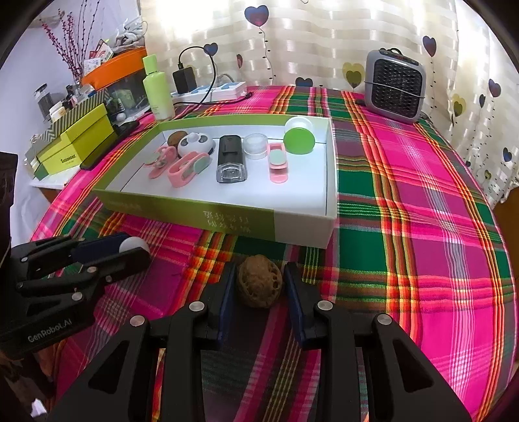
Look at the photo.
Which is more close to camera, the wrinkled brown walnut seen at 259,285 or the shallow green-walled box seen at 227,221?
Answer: the wrinkled brown walnut
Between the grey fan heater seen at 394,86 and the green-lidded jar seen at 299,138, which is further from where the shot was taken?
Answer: the grey fan heater
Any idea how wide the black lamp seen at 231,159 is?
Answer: about 26 millimetres
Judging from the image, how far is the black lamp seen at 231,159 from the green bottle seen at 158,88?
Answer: about 285 millimetres
